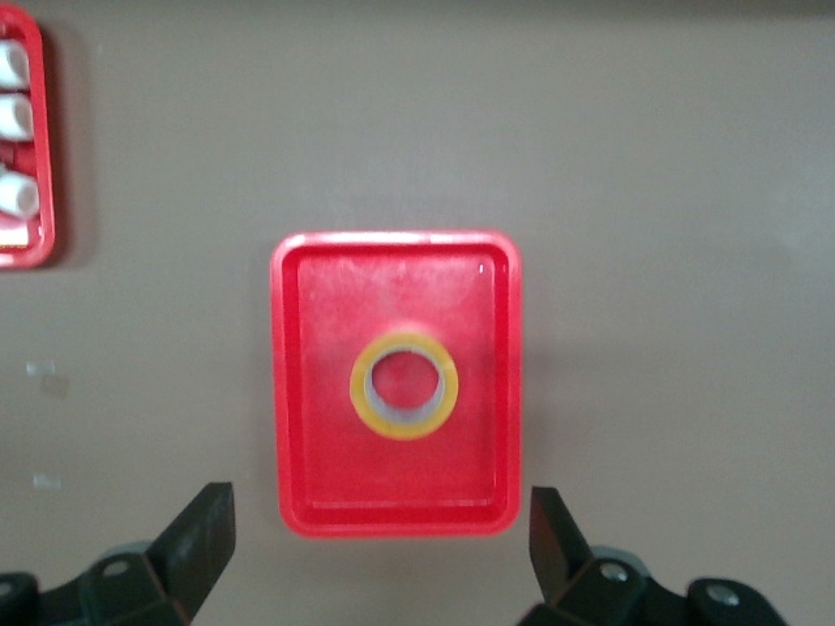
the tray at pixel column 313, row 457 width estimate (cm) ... 26.5
